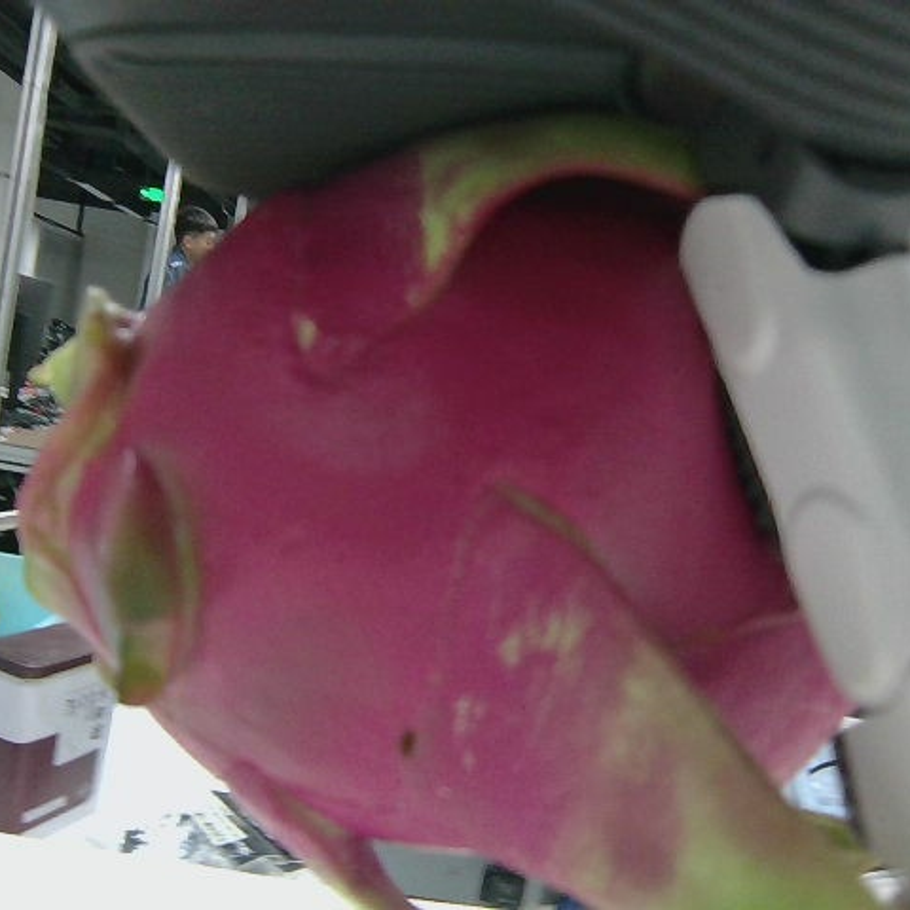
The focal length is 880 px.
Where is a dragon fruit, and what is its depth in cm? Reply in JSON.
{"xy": [389, 510], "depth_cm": 8.8}
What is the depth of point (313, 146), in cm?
8.7
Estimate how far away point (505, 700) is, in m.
0.09
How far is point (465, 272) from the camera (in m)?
0.09
